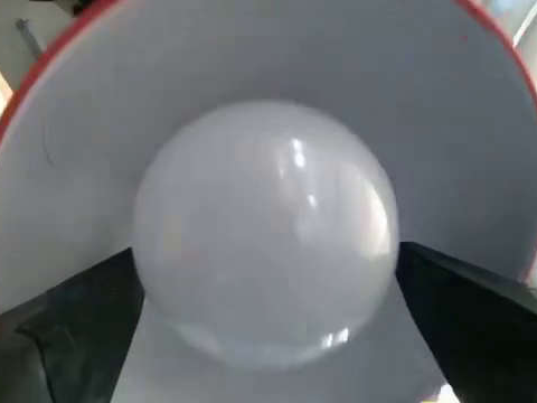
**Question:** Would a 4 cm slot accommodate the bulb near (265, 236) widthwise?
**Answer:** Nope

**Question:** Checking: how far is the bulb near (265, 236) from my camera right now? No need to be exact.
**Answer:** 0.07 m

